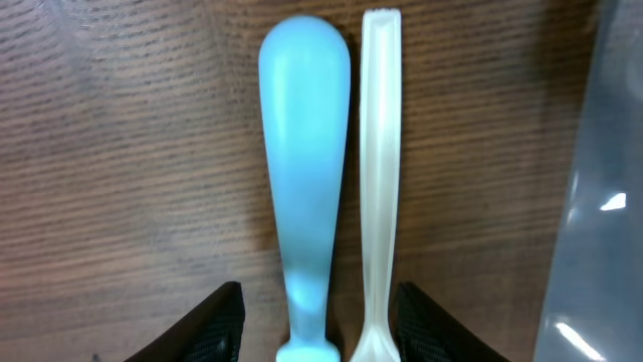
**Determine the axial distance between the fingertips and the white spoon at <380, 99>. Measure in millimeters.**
14 millimeters

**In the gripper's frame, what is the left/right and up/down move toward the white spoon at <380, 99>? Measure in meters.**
right 0.016 meters; up 0.054 meters

